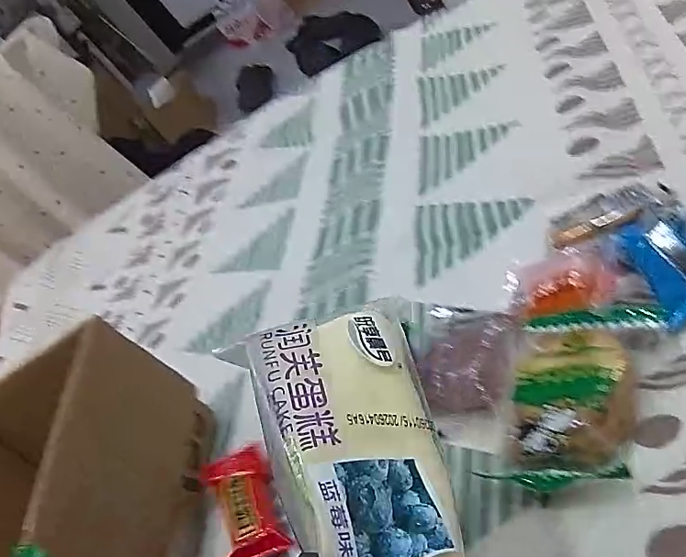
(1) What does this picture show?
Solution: It shows several wrapped snacks, including a blueberry cake, beside an open cardboard box on a patterned cloth.
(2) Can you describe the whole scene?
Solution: A white cloth with green triangles and grey patterns covers a surface, with packaged snacks in various colours lying on it. An open cardboard box sits at the lower left. In the background there is a cluttered floor with dark items on it and pale fabric to the left.
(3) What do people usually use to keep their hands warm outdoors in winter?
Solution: Gloves or mittens
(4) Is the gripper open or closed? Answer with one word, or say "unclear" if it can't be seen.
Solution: Unclear
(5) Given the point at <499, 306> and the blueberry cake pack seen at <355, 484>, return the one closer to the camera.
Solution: blueberry cake pack seen at <355, 484>
